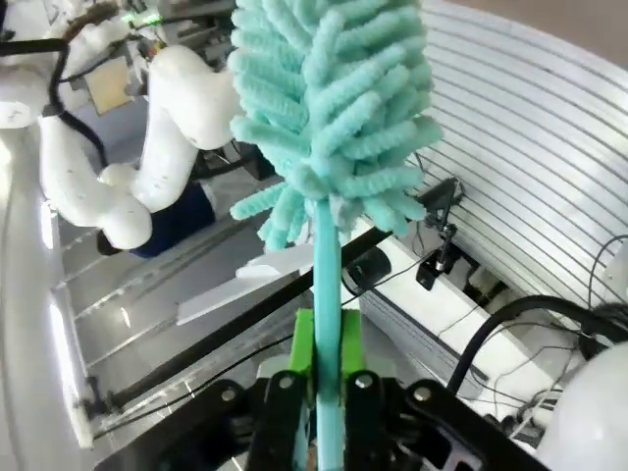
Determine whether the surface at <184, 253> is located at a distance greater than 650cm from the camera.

no

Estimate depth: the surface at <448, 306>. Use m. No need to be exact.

about 0.70m

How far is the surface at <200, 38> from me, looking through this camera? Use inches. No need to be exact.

about 78in

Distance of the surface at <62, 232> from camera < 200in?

yes

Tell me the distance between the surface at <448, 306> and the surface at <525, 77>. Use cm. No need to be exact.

about 47cm

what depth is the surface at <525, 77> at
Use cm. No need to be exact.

about 42cm

